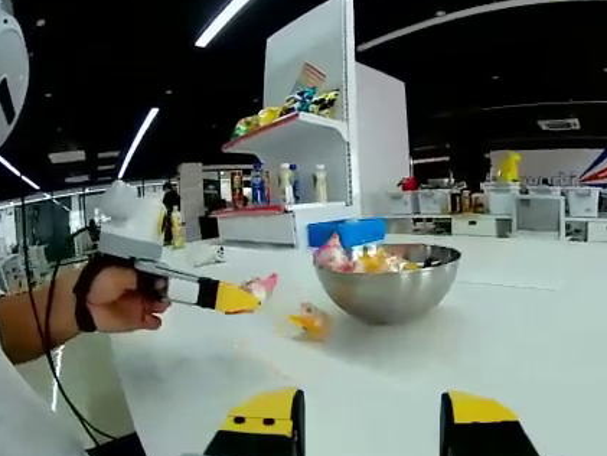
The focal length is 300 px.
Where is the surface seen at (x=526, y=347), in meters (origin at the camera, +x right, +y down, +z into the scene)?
(0.235, 0.130, 0.244)

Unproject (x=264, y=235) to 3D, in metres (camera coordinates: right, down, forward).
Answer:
(-0.173, 0.033, 1.337)

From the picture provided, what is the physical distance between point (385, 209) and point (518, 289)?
107.80 inches

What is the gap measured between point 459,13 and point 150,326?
124.99 inches

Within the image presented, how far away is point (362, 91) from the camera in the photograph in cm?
315.8

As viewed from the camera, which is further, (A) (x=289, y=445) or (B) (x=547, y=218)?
(B) (x=547, y=218)

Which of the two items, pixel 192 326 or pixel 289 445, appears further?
pixel 192 326

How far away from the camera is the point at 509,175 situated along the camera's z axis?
1.990 m

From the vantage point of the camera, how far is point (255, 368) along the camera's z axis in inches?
11.97

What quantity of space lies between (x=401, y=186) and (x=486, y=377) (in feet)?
9.656

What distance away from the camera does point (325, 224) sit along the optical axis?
1.197 metres

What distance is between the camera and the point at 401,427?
18.1cm

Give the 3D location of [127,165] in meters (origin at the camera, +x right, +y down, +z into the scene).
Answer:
(-4.094, -1.430, 6.002)

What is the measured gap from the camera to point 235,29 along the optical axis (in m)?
2.721

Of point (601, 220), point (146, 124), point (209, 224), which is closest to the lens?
point (601, 220)

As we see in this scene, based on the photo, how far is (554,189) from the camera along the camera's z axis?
169.4cm

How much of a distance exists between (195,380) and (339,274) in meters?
0.202

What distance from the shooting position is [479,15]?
204.7 centimetres

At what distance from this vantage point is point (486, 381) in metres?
0.210

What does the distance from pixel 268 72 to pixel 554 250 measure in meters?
1.853

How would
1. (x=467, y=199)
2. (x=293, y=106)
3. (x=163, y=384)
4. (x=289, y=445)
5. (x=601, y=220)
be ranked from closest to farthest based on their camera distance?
1. (x=289, y=445)
2. (x=163, y=384)
3. (x=293, y=106)
4. (x=601, y=220)
5. (x=467, y=199)

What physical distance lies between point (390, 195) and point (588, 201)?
1935 mm

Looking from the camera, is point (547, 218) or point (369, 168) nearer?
point (547, 218)
